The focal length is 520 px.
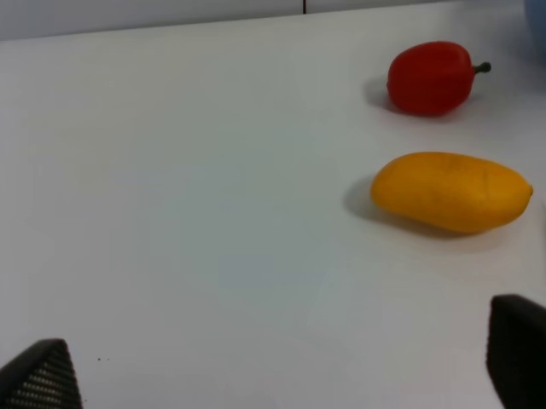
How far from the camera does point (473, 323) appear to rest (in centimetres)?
37.7

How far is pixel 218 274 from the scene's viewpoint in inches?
16.41

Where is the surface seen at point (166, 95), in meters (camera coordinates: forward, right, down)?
(0.575, -0.116, -0.117)

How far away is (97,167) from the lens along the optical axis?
506 millimetres

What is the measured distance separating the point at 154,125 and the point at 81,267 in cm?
17.8

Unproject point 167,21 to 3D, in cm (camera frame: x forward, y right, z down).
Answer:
(67.6, -13.5, -23.3)

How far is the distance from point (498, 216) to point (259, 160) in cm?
21.7

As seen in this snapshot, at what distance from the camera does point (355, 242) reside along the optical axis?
16.91 inches

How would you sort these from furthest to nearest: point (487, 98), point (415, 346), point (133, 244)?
point (487, 98)
point (133, 244)
point (415, 346)

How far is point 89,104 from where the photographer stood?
0.57 m

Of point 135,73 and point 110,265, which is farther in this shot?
point 135,73

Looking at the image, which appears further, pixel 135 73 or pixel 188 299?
pixel 135 73

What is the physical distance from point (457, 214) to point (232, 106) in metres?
0.27

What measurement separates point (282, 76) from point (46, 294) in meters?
0.33

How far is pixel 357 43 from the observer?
61.9 centimetres

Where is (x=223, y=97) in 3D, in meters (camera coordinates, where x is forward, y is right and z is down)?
(0.566, -0.052, -0.114)

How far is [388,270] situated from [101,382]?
0.23 meters

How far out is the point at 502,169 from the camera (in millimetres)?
408

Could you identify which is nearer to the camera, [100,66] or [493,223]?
[493,223]

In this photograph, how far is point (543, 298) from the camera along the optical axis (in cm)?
38.7

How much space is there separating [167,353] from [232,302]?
6.0 cm

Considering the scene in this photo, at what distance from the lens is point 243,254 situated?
0.43 meters

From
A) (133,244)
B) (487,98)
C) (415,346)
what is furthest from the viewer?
(487,98)
